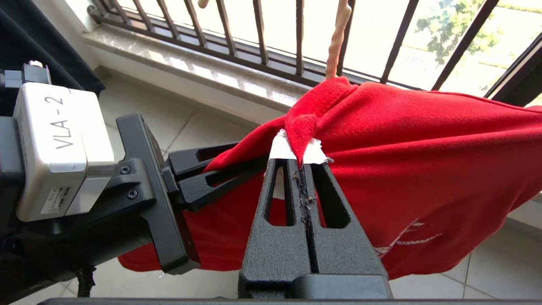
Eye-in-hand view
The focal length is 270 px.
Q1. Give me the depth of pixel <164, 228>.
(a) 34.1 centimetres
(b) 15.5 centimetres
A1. (b)

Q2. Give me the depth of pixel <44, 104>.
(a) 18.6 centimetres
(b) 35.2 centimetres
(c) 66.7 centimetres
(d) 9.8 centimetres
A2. (d)

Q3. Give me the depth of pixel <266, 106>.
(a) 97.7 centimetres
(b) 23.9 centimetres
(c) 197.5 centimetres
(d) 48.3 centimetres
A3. (a)

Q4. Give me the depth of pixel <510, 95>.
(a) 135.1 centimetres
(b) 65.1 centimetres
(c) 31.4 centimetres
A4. (b)

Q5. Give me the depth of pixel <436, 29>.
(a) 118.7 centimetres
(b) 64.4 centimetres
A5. (b)

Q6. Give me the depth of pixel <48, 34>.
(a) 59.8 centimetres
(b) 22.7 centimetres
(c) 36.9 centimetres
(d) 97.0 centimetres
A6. (a)

